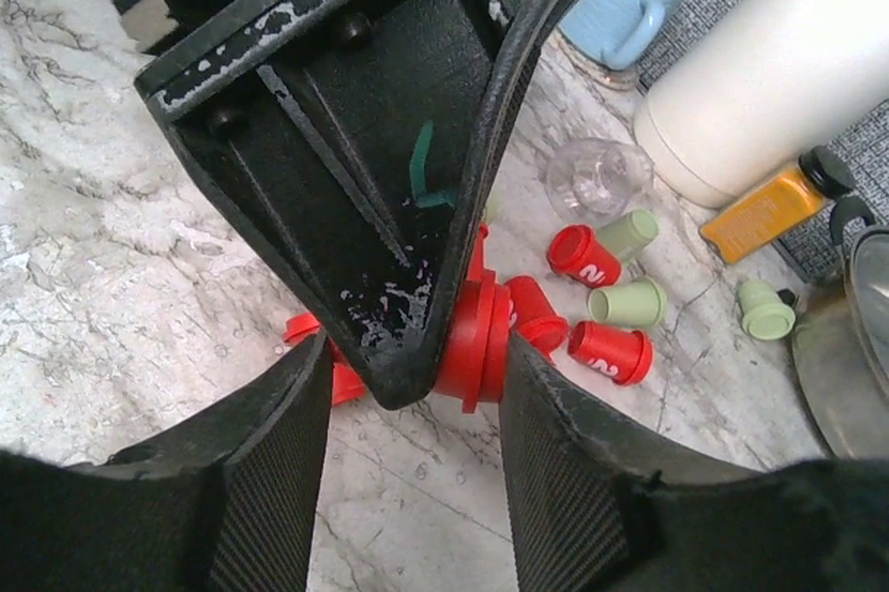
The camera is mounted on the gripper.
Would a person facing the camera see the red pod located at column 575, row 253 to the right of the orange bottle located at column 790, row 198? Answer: yes
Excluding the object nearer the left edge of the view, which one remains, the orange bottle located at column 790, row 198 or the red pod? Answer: the orange bottle
